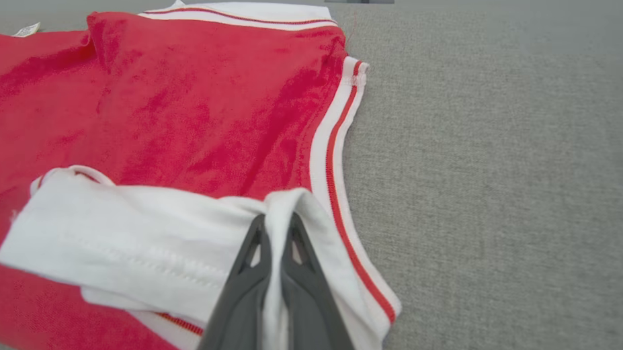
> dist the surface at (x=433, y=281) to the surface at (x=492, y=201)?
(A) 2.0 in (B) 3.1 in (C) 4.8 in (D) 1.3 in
(A) 2.0 in
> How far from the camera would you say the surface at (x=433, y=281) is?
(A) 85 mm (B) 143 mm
(B) 143 mm
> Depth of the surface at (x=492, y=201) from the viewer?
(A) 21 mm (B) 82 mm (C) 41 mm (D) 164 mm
(D) 164 mm
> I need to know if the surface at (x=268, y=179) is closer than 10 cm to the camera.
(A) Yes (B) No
(B) No
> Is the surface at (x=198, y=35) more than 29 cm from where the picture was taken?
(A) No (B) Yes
(A) No
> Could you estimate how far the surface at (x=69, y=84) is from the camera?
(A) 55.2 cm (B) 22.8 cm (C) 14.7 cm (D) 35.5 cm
(B) 22.8 cm
